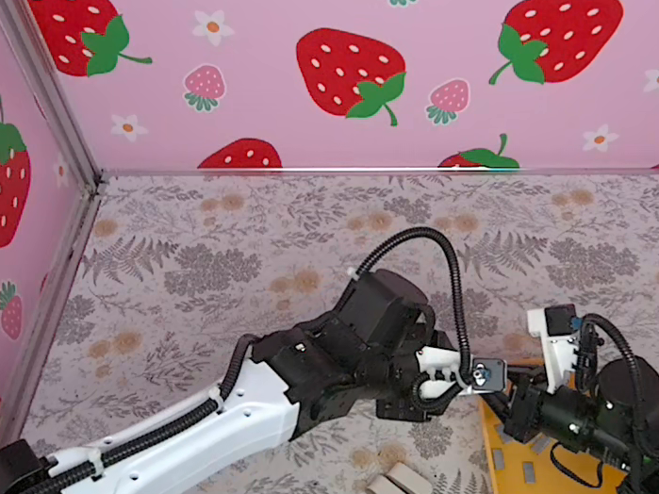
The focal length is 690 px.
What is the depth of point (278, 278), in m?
1.098
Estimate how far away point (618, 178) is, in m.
1.236
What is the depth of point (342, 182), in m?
1.225
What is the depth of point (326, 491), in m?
0.883
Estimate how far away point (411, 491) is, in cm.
84.6
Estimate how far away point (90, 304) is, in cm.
106.4
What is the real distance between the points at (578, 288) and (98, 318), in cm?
74.4
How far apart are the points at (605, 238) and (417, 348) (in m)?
0.567
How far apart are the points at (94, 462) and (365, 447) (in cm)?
50.8
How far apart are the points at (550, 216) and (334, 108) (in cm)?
41.4
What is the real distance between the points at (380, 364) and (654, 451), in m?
0.276
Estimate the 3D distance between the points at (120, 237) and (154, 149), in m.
0.185
